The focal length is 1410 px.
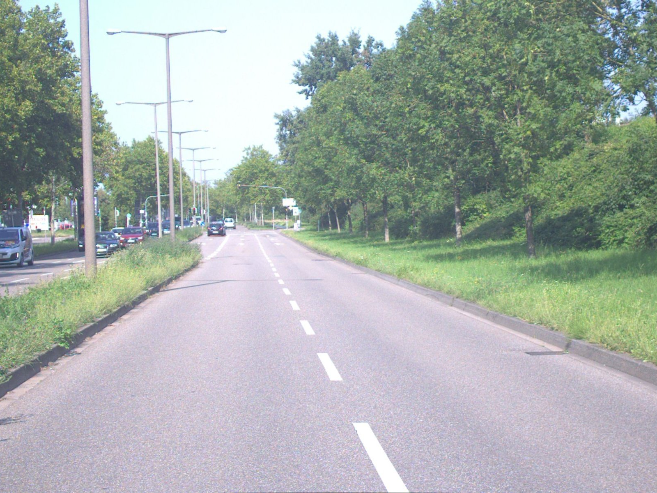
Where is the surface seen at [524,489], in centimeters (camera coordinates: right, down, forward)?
(117, 143, 835)

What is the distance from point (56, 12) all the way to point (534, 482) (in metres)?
73.7

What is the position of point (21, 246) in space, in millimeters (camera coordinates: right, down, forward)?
(-14064, 18, 64476)

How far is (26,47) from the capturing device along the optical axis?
7811 cm

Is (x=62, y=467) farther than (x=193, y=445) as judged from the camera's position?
No

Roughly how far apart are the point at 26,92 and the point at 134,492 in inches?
2719

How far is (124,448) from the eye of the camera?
390 inches

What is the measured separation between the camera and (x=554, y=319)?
19.4 metres

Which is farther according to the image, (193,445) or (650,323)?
(650,323)

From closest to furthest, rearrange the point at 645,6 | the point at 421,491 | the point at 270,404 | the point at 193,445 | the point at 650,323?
the point at 421,491 → the point at 193,445 → the point at 270,404 → the point at 650,323 → the point at 645,6

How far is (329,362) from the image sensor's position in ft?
52.6

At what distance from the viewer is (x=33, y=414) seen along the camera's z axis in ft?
38.2

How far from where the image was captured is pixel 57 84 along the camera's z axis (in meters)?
76.4

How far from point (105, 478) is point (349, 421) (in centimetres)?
305

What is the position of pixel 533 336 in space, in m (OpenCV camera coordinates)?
(2.86, 1.25, 19.64)

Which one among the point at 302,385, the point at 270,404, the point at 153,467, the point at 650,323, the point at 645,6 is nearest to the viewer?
the point at 153,467

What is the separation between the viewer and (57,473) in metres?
8.88

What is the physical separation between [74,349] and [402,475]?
819 centimetres

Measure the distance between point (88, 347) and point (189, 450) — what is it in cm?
808

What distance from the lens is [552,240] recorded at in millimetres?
48698

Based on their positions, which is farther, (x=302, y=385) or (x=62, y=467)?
(x=302, y=385)

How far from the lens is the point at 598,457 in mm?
9539

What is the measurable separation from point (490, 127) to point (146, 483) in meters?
36.6
